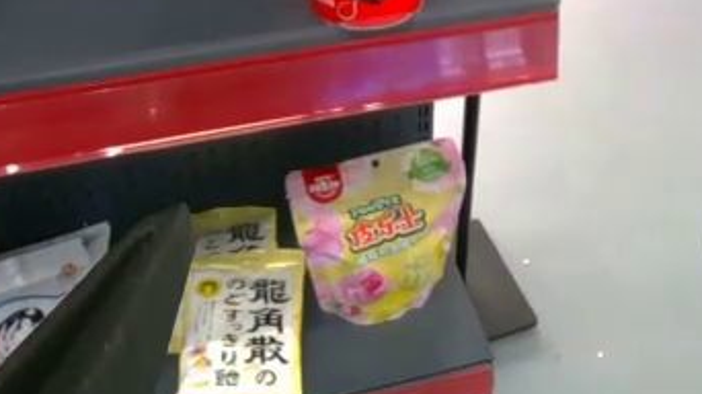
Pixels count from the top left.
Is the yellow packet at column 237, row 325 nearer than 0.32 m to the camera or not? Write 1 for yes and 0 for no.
0

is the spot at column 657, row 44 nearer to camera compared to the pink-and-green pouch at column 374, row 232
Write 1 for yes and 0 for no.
0

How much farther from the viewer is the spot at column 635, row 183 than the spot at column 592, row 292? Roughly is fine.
0.2 m

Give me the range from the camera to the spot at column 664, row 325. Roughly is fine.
1.4 m

